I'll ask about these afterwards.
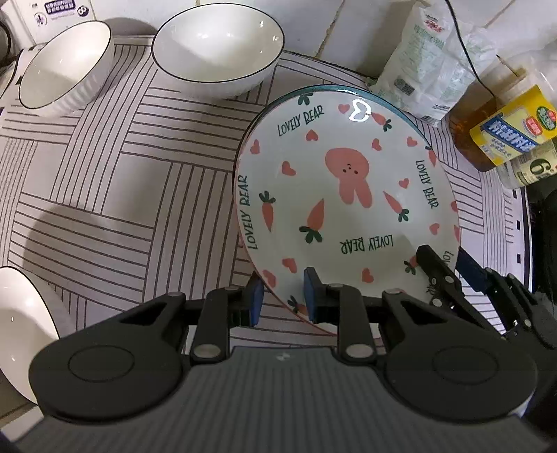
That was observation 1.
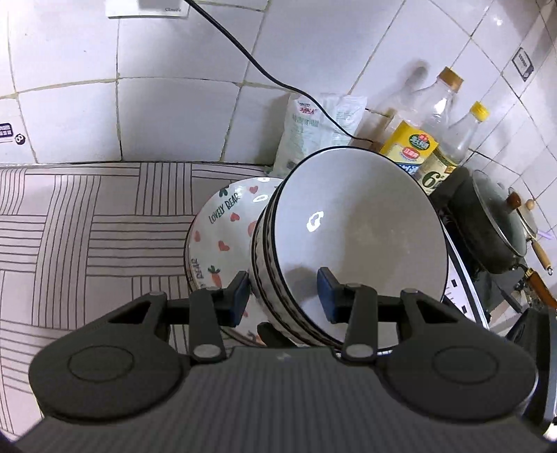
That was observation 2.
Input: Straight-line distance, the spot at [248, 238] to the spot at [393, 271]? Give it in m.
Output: Best guess: 0.166 m.
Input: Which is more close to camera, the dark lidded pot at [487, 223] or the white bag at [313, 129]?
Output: The white bag is the nearer one.
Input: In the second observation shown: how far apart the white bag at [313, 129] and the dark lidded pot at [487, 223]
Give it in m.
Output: 0.418 m
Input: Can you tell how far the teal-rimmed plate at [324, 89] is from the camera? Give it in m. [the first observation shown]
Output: The camera is 0.186 m from the teal-rimmed plate at [324, 89].
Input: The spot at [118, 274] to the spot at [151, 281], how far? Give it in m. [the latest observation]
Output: Around 0.038 m.
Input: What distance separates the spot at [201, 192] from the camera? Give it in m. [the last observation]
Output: About 0.324 m.
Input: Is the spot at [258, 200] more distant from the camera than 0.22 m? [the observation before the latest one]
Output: No.
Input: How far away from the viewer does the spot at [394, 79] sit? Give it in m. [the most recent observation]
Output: Somewhere near 0.312 m.
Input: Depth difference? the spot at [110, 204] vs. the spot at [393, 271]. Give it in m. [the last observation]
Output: I'd say 0.103 m.
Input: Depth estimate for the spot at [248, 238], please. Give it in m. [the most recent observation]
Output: Its depth is about 0.284 m.
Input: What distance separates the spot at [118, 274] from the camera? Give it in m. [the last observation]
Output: 0.227 m, roughly.
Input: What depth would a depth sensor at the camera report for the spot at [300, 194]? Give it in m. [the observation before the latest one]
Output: Looks like 0.188 m.
